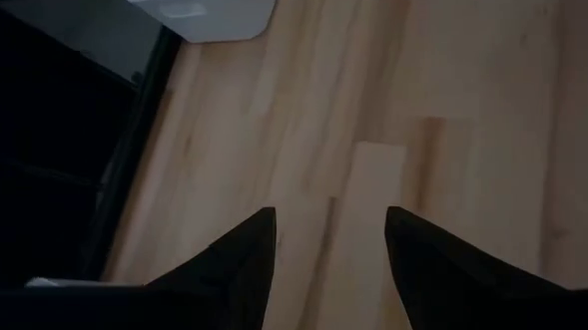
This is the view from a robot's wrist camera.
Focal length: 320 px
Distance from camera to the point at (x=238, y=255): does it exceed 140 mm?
No.
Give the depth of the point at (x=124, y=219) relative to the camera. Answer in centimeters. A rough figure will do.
The z-distance from the camera to the point at (x=124, y=219) is 37 cm.
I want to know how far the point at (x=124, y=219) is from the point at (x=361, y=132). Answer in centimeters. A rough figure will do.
The direct distance between the point at (x=124, y=219) and the point at (x=361, y=132) works out to 28 cm.
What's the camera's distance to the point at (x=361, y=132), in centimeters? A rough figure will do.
The point at (x=361, y=132) is at a depth of 28 cm.
